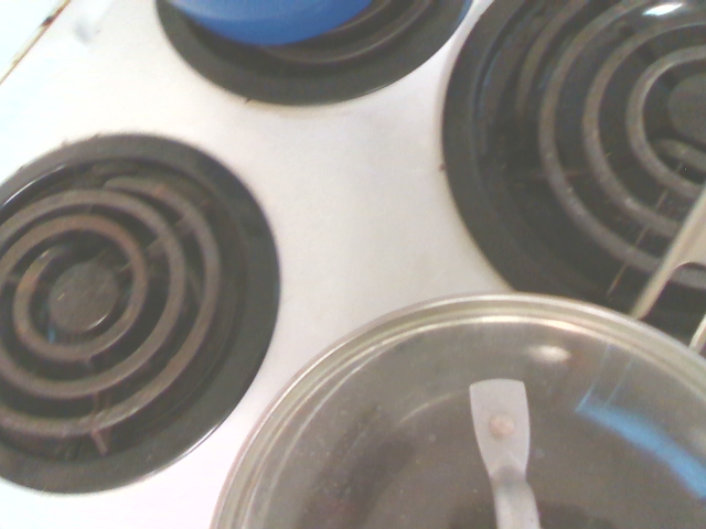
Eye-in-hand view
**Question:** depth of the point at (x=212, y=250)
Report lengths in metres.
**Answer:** Approximately 0.325 m.

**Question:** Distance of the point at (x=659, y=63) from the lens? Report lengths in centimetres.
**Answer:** It's 31.3 cm away.

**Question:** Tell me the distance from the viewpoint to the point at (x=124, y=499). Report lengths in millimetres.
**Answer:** I'd say 298 mm.

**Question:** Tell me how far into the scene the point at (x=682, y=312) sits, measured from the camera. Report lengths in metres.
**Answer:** Roughly 0.290 m from the viewpoint.

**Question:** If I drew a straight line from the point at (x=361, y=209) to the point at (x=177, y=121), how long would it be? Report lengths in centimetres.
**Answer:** I'd say 11.6 cm.

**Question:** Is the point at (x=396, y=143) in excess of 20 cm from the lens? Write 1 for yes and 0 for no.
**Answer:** 1

